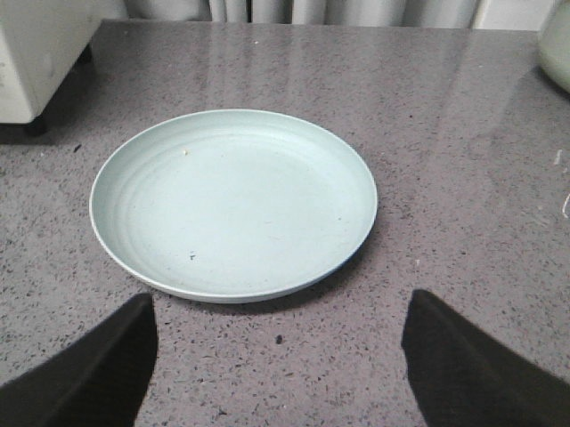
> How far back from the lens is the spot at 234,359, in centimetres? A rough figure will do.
25 cm
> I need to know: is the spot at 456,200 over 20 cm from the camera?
yes
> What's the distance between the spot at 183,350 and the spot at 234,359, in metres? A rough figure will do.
0.03 m
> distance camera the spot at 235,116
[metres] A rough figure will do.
0.39 m
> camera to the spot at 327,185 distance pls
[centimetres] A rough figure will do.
36 cm
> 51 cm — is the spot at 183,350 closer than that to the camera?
yes
